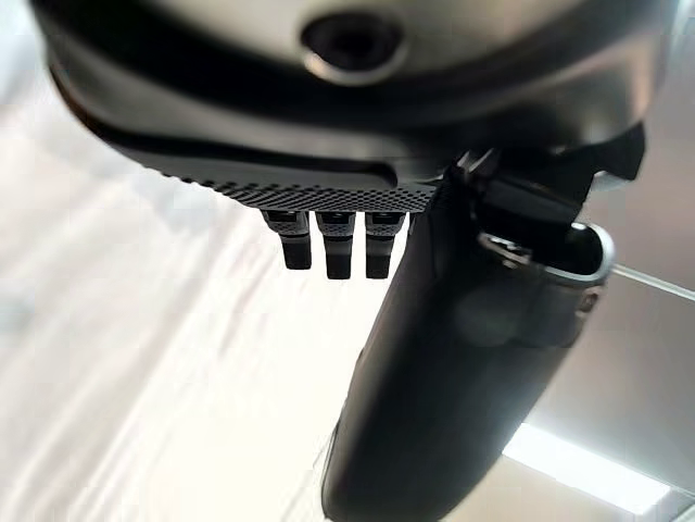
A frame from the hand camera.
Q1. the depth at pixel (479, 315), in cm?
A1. I'd estimate 5.5 centimeters.

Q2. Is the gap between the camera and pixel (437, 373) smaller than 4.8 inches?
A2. Yep.

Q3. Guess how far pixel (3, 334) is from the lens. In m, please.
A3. The depth is 0.163 meters.

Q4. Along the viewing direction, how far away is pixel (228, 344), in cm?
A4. Somewhere near 33.1 centimeters.

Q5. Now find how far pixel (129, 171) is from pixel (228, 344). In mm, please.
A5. They're about 194 millimeters apart.

